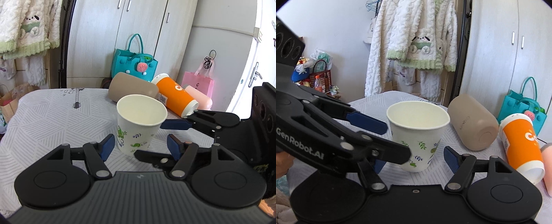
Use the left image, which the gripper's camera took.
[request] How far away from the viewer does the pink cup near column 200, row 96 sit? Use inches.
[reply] 14.5 in
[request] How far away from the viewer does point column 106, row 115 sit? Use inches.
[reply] 10.3 in
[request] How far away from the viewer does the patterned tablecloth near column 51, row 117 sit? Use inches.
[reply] 8.2 in
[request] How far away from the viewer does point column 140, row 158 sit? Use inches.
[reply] 5.8 in
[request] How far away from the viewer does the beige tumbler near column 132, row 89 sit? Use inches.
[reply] 10.6 in
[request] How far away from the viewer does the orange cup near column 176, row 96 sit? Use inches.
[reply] 12.4 in
